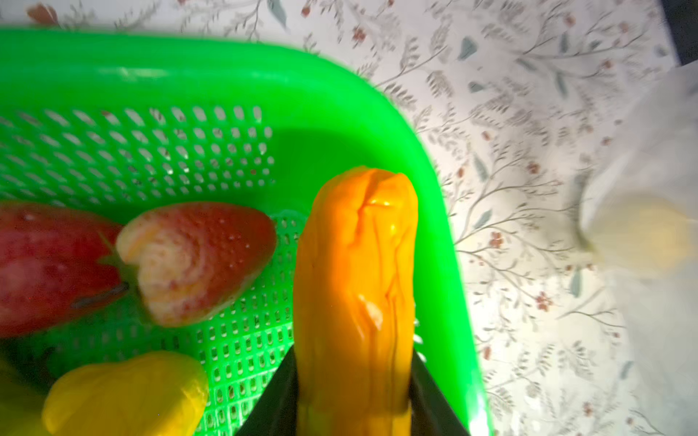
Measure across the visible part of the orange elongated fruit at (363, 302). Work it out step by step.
Actual size ≈ 3.6 cm
Endpoints: (293, 300), (414, 304)
Size in pixels = √((414 - 293)² + (304 - 300)²) = 121 px
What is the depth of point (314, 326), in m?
0.067
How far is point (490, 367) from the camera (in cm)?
21.3
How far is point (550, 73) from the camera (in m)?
0.281
